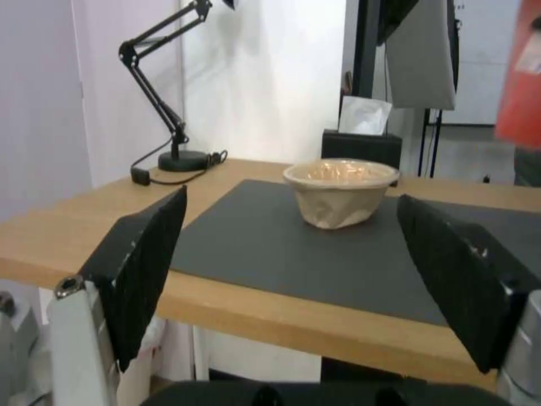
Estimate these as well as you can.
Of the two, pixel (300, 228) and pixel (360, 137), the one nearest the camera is pixel (300, 228).
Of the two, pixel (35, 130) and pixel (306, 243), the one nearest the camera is pixel (306, 243).
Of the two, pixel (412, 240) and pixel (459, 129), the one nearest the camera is pixel (412, 240).
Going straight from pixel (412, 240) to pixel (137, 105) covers 103.9 cm.
